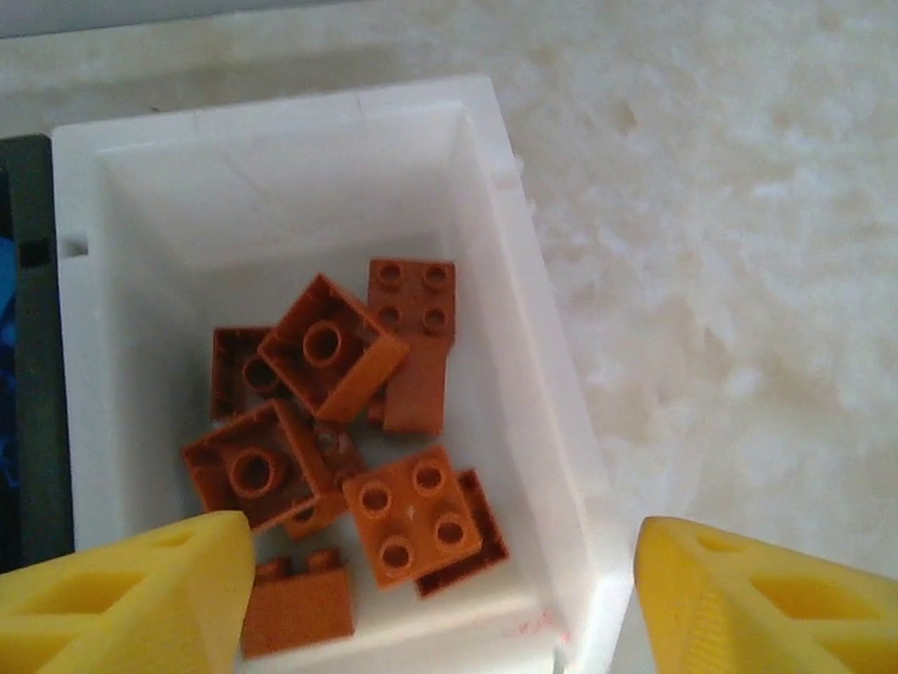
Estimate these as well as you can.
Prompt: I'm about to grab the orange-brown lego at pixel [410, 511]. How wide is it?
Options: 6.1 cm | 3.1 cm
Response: 3.1 cm

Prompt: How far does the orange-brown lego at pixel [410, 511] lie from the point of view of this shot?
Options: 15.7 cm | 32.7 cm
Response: 15.7 cm

